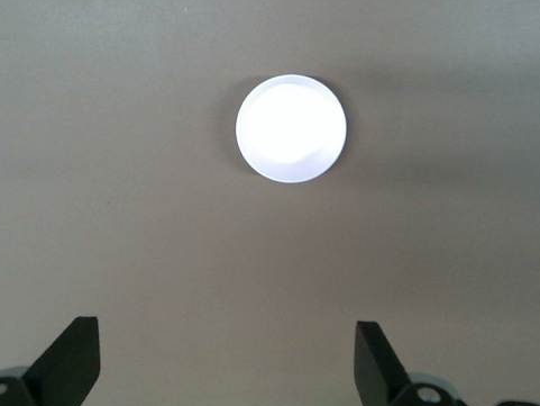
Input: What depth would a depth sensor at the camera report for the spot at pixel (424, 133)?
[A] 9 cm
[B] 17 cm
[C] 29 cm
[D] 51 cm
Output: [D]
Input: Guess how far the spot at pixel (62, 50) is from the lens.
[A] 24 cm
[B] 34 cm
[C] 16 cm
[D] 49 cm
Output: [D]
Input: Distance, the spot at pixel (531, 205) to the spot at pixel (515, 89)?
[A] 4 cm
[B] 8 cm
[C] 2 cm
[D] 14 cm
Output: [D]
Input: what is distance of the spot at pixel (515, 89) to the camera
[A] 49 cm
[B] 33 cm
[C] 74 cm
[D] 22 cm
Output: [A]
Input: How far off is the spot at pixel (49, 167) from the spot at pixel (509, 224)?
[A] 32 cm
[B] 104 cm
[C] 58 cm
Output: [C]
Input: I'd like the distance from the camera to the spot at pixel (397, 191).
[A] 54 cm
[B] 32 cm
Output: [A]
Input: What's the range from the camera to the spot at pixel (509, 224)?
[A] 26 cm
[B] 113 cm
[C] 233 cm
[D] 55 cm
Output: [D]
